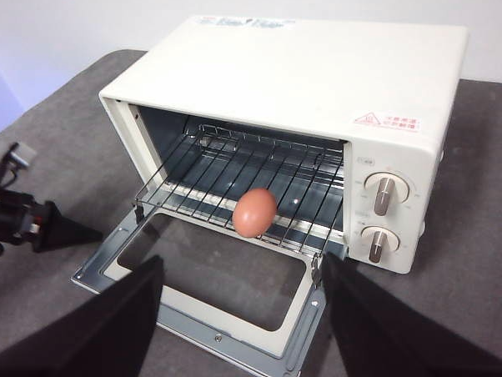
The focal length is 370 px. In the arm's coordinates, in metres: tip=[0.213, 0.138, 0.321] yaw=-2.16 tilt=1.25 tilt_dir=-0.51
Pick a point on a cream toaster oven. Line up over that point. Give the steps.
Cream toaster oven: at (318, 68)
Going straight down, the gripper lands: below the picture
Error right in the picture ≈ 0.062 m
Error up in the picture ≈ 0.293 m
Picture right, in the arm's axes = (cos(yaw), sin(yaw)) = (cos(-2.16), sin(-2.16)) = (-0.556, -0.831)
Picture up, in the arm's axes = (-sin(yaw), cos(yaw)) = (0.831, -0.556)
Move = error right · picture right + error up · picture up = 0.062 · (-0.556, -0.831) + 0.293 · (0.831, -0.556) = (0.209, -0.214) m
Goal = tip + move = (0.213, 0.138) + (0.209, -0.214) = (0.422, -0.076) m
Length of the move = √(0.209² + (-0.214)²) = 0.299 m
Lined up before the move (within 0.02 m)? 0.299 ≥ 0.02, so no
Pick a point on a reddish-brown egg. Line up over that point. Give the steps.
Reddish-brown egg: at (255, 211)
Going straight down, the gripper lands: below the picture
Error right in the picture ≈ -0.027 m
Error up in the picture ≈ 0.210 m
Picture right, in the arm's axes = (cos(yaw), sin(yaw)) = (cos(-2.16), sin(-2.16)) = (-0.556, -0.831)
Picture up, in the arm's axes = (-sin(yaw), cos(yaw)) = (0.831, -0.556)
Move = error right · picture right + error up · picture up = -0.027 · (-0.556, -0.831) + 0.210 · (0.831, -0.556) = (0.190, -0.094) m
Goal = tip + move = (0.213, 0.138) + (0.190, -0.094) = (0.403, 0.044) m
Length of the move = √(0.190² + (-0.094)²) = 0.212 m
Lined up before the move (within 0.02 m)? 0.212 ≥ 0.02, so no
